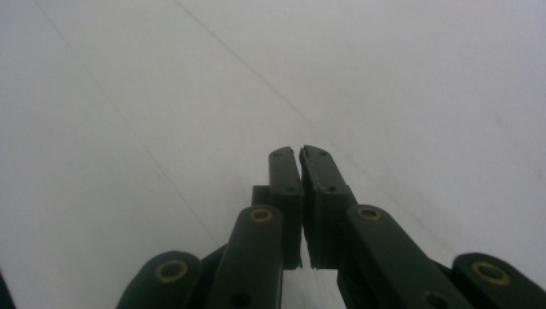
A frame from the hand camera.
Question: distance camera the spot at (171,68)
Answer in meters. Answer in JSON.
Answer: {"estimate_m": 0.205}

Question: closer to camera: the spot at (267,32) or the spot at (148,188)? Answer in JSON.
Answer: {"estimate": "spot at (148,188)"}

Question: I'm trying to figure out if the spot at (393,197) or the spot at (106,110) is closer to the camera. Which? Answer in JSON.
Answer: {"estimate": "spot at (393,197)"}

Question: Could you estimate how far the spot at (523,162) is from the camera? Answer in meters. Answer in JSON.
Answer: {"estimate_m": 0.157}

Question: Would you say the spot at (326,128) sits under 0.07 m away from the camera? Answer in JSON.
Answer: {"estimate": false}

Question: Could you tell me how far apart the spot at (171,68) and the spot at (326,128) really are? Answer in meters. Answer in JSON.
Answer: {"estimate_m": 0.121}

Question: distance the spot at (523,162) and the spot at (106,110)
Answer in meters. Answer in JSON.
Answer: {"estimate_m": 0.266}

